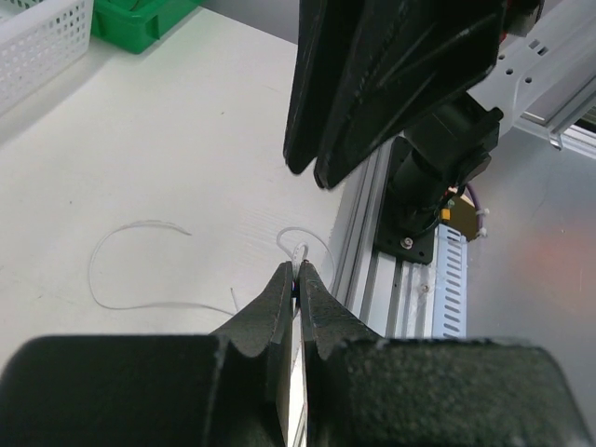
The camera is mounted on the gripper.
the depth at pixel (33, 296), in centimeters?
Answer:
Roughly 30.2 cm.
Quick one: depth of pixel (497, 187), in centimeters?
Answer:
Roughly 53.1 cm.
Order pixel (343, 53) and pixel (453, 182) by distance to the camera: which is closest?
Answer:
Pixel (343, 53), I think.
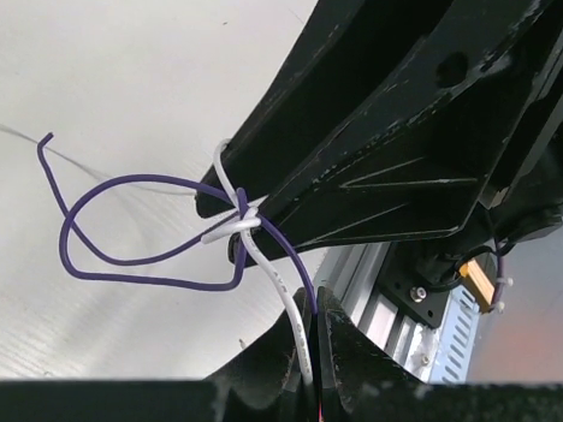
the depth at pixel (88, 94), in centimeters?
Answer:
Roughly 32.2 cm.
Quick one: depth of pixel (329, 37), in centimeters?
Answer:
Roughly 13.7 cm.
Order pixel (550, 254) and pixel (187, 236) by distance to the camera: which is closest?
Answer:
Pixel (187, 236), I think.
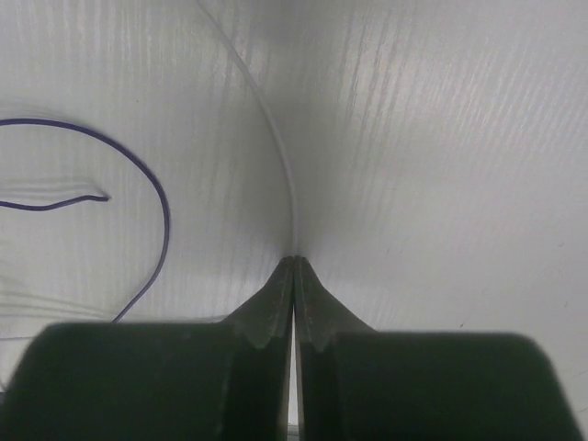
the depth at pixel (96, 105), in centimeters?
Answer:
Roughly 12.1 cm.
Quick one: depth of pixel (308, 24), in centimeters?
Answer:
Roughly 11.1 cm.
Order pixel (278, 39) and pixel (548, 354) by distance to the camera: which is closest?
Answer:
Pixel (278, 39), I think.
